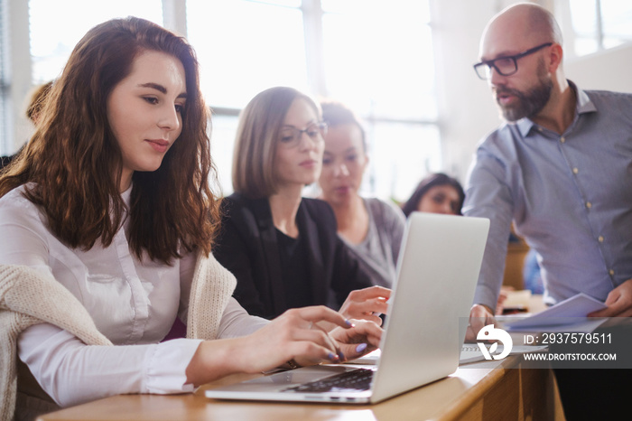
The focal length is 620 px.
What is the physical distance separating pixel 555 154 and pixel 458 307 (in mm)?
1367

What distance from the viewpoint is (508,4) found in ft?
18.9

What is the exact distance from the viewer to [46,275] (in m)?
1.01

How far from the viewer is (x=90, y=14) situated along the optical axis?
4.30m

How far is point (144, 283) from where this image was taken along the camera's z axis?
1312 millimetres

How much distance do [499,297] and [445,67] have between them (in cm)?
454

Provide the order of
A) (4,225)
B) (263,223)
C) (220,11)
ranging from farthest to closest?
(220,11)
(263,223)
(4,225)

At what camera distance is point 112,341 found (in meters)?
1.24

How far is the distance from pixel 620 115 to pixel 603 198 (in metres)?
0.30

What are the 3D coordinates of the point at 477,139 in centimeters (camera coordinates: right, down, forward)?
(156, -69, 604)

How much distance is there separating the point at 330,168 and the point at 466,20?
4052 mm

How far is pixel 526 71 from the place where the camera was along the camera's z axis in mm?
2123

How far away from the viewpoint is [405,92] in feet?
20.3

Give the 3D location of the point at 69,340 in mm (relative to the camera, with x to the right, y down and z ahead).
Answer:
(-392, 206, 987)

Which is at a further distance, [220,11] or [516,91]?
[220,11]

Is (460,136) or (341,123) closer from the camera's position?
(341,123)

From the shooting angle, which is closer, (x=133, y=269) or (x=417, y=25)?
(x=133, y=269)

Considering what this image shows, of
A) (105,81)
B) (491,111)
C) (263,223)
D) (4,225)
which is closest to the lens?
(4,225)

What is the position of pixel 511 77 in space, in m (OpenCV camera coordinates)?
(0.67, -0.46, 2.13)

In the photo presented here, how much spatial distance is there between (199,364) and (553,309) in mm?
1038

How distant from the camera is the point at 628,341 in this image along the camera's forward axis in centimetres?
170

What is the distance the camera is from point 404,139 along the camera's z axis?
20.0ft

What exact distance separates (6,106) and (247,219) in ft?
8.79
